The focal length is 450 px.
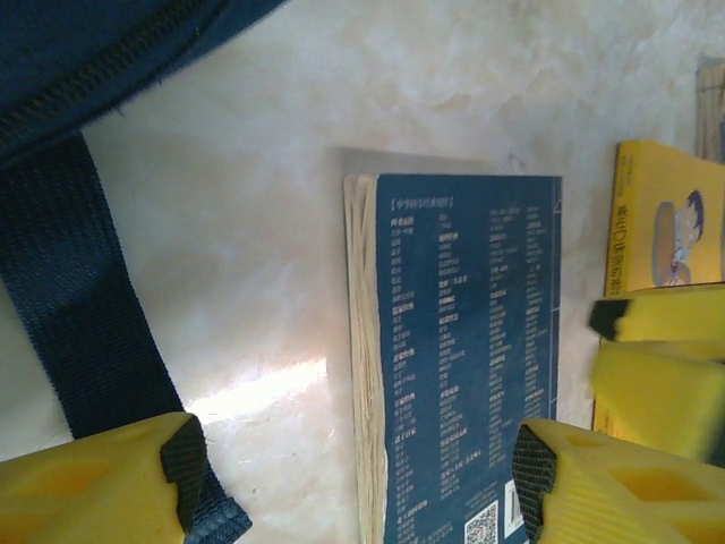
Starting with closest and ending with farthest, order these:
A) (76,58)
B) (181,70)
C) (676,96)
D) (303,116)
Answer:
(76,58), (181,70), (303,116), (676,96)

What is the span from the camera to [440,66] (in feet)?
0.567

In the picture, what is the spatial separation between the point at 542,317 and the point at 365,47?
0.146m

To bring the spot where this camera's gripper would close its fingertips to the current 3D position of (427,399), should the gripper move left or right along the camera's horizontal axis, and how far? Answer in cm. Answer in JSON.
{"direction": "right", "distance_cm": 2.7}

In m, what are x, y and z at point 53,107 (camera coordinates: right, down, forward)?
(-0.064, -0.036, 0.093)

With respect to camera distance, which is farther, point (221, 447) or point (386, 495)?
point (386, 495)

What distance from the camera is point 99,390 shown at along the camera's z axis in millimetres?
109

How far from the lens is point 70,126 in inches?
3.86

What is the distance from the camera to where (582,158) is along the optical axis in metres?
0.244

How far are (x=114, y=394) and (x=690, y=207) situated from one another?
363mm

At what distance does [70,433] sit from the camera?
10.9 centimetres

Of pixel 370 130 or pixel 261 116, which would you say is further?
pixel 370 130

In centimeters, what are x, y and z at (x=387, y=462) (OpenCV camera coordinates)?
(1.2, 6.6, 15.7)

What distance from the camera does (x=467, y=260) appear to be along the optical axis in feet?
0.574

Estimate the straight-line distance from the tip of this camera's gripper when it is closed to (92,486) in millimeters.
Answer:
49

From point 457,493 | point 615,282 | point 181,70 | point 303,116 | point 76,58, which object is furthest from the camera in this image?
point 615,282

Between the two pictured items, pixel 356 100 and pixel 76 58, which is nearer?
pixel 76 58

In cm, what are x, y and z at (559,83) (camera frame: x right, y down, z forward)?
(10.3, -9.7, 22.3)

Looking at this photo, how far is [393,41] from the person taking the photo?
0.158 m

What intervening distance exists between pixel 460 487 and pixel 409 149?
0.463 ft

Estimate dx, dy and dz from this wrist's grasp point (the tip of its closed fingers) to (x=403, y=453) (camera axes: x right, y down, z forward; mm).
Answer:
(17, 31, 69)

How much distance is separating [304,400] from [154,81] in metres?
0.104

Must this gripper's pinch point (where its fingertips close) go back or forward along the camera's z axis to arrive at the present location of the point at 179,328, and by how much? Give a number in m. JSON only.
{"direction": "forward", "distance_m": 0.030}

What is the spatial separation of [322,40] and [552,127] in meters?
0.137

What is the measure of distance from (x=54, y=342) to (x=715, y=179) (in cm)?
41.7

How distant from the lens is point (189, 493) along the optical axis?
0.289 feet

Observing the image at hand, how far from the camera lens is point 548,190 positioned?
20.8cm
